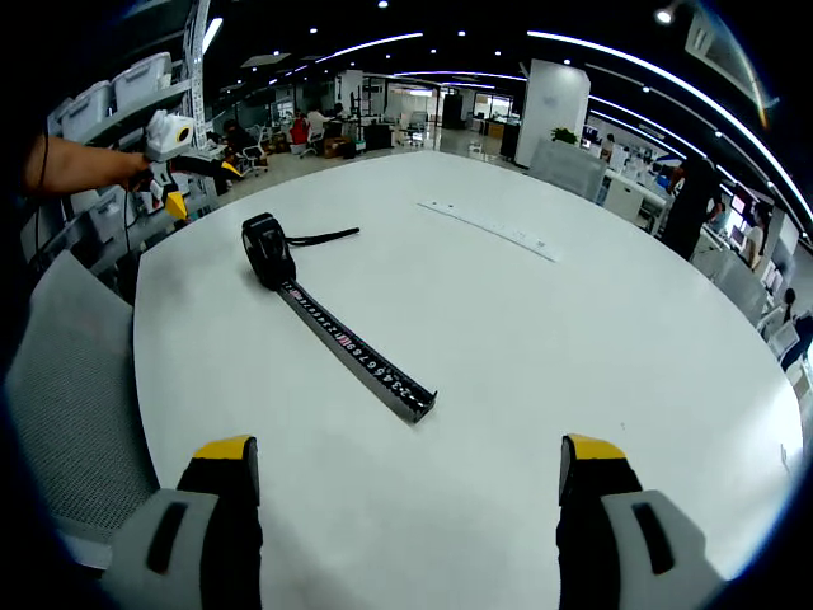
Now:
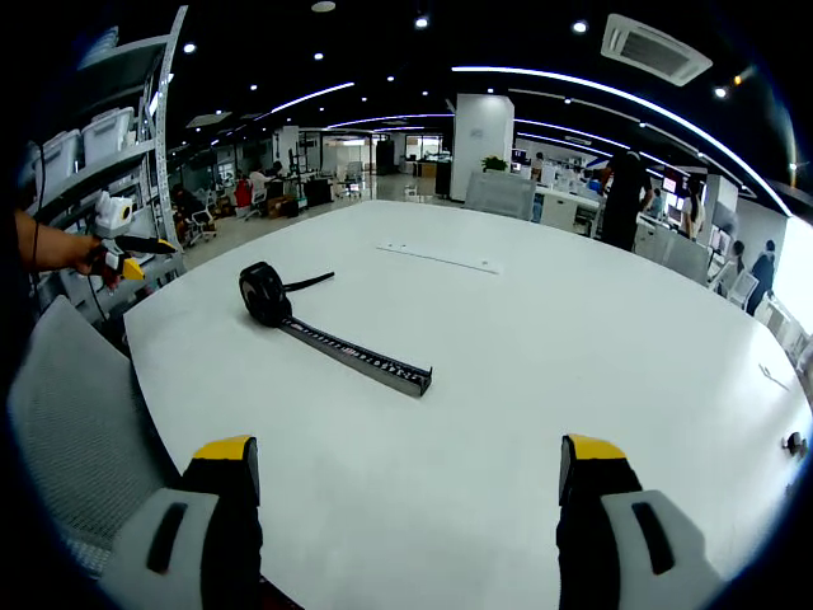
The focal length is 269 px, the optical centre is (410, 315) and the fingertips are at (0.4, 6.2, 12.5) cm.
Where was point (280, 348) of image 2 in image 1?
[273, 318]
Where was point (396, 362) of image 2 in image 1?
[396, 370]
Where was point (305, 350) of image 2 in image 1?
[298, 324]
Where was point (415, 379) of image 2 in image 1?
[414, 399]
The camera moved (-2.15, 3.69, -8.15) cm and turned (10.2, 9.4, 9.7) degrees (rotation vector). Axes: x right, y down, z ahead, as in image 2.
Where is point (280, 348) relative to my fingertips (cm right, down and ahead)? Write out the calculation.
In image 1: (273, 318)
Lens distortion: small
Corrected for the turn = (273, 318) rotated by (-10.2, -9.4, -9.7) degrees = (214, 400)
Shift in x = 214 - 280 = -66 px
Pixels from centre = 214 - 410 = -196 px
Depth = (focal length * move right - pixels from centre * move ahead) / shift = (269 * (-2.15) - (-196) * (-8.15)) / (-66) = (-578.35 - 1597.4) / (-66) = -2175.75 / (-66) = 33.0 cm
Right of the camera ≈ -17.6 cm
Down from the camera ≈ 4.4 cm
Offset = (right, down, depth) - fingertips = (-17.6, 4.4, 33.0) - (0.4, 6.2, 12.5) = (-18.0, -1.8, 20.5) cm
Between the fingers? no
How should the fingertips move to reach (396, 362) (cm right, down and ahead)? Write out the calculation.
In image 1: (396, 370)
Lens distortion: small
Corrected for the turn = (396, 370) rotated by (-10.2, -9.4, -9.7) degrees = (364, 430)
Shift in y = 430 - 362 = 68 px
Pixels from centre = 430 - 315 = 115 px
Depth = (focal length * move down - pixels from centre * move ahead) / shift = (269 * 3.69 - 115 * (-8.15)) / 68 = (992.61 - (-937.25)) / 68 = 1929.86 / 68 = 28.4 cm
Right of the camera = (x - centre x) * depth / focal length = (396 - 410) * 28.4 / 269 = -1.5 cm
Down from the camera = (y - centre y) * depth / focal length = (362 - 315) * 28.4 / 269 = 5.0 cm
Offset = (right, down, depth) - fingertips = (-1.5, 5.0, 28.4) - (0.4, 6.2, 12.5) = (-1.9, -1.2, 15.9) cm
Between the fingers? no
